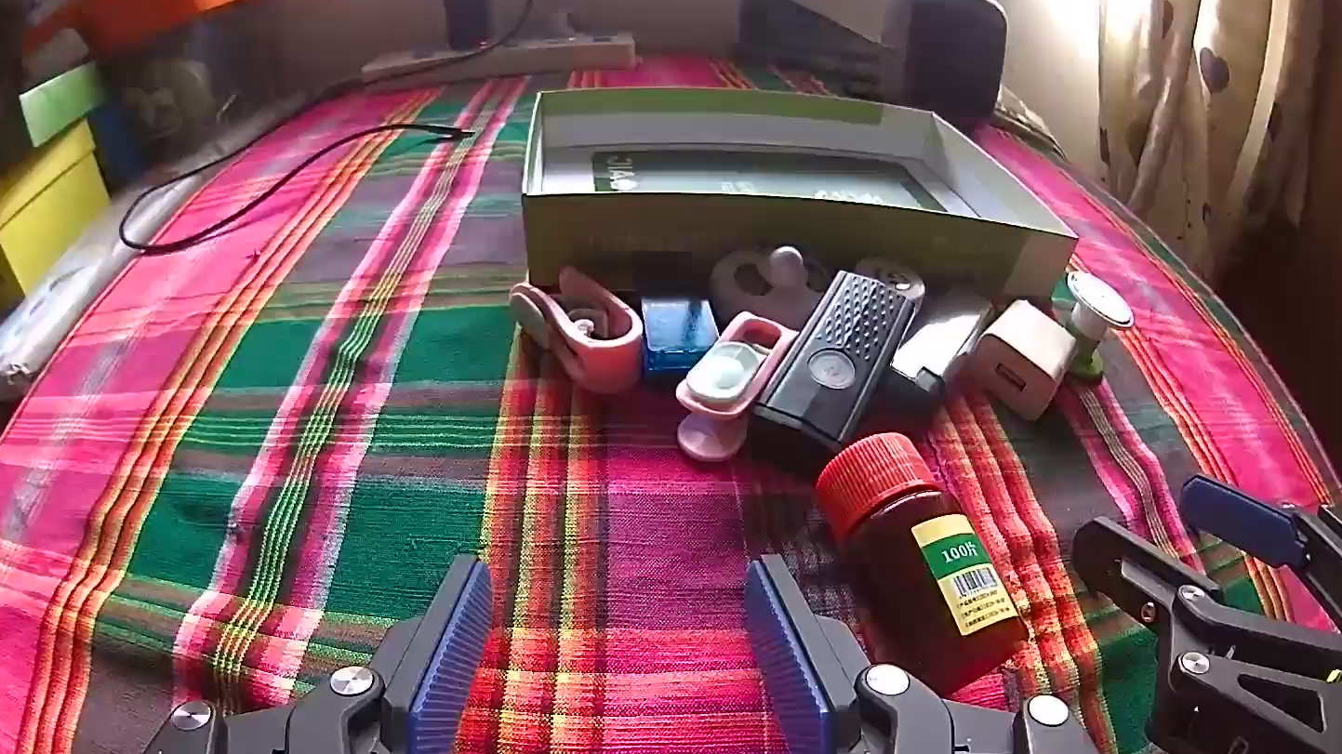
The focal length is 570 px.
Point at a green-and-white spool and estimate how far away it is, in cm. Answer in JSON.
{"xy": [1096, 320], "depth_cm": 15.8}
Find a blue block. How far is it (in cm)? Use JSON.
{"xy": [678, 338], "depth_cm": 16.1}
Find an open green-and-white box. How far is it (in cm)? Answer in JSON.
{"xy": [766, 222], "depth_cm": 18.2}
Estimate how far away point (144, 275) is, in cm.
23.4
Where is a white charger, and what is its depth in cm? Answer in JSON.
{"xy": [1022, 357], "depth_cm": 15.2}
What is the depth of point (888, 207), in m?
0.18
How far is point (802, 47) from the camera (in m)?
0.49
